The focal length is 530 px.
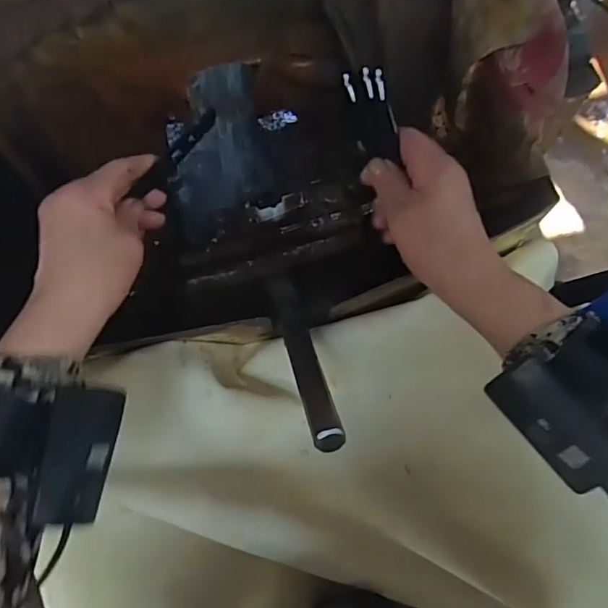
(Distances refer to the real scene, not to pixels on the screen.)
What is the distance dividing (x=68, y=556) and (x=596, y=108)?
5.289 feet

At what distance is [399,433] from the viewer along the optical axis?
40.8 centimetres

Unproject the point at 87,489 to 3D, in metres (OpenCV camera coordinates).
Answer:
(-0.110, 0.094, 0.269)

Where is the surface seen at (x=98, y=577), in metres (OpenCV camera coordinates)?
(-0.138, 0.184, 0.356)

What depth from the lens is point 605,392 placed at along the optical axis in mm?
281

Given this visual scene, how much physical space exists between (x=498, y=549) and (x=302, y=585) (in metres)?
0.137

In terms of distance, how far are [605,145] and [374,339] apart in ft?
4.441

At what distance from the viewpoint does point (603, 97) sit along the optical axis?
4.741 feet

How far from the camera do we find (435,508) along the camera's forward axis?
39.0 centimetres

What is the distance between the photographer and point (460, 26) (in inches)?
17.40

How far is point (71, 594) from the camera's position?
36.9 centimetres

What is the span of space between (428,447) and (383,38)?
13.53 inches

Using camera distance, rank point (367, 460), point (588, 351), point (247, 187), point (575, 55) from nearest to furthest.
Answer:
point (588, 351)
point (367, 460)
point (247, 187)
point (575, 55)

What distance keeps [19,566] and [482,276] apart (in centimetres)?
29.3

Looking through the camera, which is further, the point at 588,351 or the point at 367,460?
the point at 367,460

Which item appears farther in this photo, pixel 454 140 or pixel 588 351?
pixel 454 140

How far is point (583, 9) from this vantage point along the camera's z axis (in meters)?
1.572

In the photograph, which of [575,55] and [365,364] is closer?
[365,364]

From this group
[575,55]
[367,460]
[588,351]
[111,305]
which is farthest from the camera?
[575,55]

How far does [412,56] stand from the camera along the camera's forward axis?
1.573 ft

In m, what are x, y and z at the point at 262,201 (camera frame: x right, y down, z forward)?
(-0.036, -0.090, 0.460)

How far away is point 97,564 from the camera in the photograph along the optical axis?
35.7 cm

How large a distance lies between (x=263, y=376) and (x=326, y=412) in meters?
0.129
